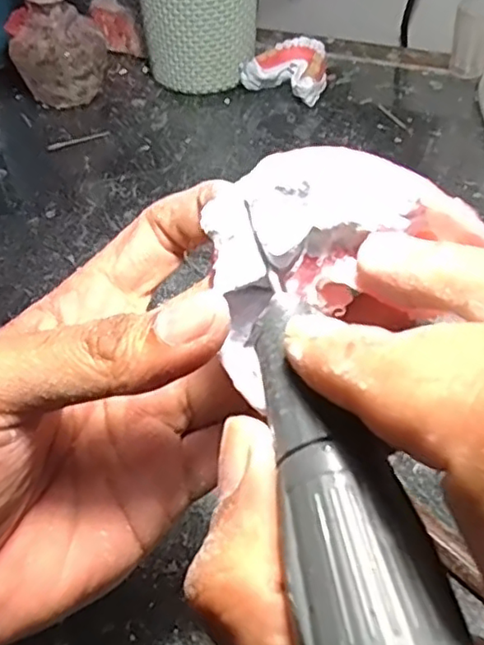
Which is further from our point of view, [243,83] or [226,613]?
[243,83]

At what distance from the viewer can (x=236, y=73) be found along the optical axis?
1.664 feet

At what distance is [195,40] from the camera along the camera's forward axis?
0.48 metres

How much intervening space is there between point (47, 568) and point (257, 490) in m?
0.08

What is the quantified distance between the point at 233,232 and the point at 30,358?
5.5cm

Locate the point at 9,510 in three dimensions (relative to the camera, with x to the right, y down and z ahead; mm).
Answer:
(-59, 48, 164)

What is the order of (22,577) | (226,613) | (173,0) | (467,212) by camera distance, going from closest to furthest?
1. (226,613)
2. (467,212)
3. (22,577)
4. (173,0)

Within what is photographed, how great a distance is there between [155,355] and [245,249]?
0.106 ft

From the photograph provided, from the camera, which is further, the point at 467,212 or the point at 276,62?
the point at 276,62

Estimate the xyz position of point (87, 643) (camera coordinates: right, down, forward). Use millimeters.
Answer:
(-56, 117, 238)

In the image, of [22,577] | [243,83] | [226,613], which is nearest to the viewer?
[226,613]

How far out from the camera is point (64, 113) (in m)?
0.51

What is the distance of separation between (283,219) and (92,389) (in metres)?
0.06

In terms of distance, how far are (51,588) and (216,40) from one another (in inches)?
16.73

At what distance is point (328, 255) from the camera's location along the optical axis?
0.14m

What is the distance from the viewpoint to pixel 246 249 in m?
0.15

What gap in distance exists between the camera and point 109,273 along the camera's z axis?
19.5 cm

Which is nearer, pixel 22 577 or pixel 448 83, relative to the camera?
pixel 22 577

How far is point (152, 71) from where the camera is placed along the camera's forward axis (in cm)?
52.9

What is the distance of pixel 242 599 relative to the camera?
0.360ft

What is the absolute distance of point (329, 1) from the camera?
58.4 cm

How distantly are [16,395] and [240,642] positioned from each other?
7.4cm

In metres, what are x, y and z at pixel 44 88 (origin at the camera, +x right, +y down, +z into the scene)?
(-0.157, -0.186, 0.497)
